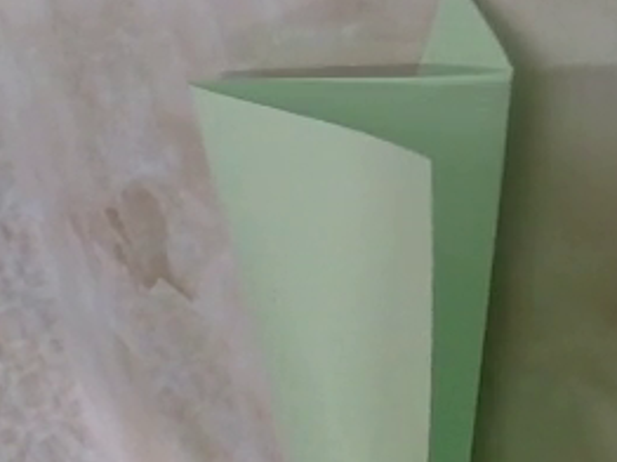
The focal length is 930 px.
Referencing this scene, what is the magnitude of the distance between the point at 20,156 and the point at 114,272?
0.069m

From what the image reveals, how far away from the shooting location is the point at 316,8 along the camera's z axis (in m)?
0.132

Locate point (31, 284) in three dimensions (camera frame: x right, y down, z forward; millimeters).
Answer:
(-98, 19, 343)

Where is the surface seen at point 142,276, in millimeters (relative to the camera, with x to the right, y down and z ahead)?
(-41, 11, 235)

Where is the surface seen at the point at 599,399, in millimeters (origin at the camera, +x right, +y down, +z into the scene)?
(34, 20, 107)

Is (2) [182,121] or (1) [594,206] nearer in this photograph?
(1) [594,206]

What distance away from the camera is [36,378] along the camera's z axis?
388mm

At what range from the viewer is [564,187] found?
3.99 inches

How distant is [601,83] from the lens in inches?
3.63

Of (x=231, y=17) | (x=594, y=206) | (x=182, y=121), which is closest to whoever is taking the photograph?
(x=594, y=206)

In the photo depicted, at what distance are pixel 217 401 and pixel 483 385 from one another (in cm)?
10.4

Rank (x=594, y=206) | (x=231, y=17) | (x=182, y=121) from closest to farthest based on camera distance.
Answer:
(x=594, y=206) → (x=231, y=17) → (x=182, y=121)

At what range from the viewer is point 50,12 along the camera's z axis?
0.230 m

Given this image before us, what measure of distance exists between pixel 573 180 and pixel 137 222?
0.466 feet

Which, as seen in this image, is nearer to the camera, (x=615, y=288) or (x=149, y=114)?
(x=615, y=288)

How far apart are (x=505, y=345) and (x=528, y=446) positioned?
0.015m

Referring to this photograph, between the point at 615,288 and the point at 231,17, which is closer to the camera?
the point at 615,288

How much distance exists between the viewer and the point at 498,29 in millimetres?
103

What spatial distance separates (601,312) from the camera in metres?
0.102

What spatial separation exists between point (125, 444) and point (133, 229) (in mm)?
100

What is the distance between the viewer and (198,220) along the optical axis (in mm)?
193

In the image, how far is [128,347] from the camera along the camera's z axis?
264 mm
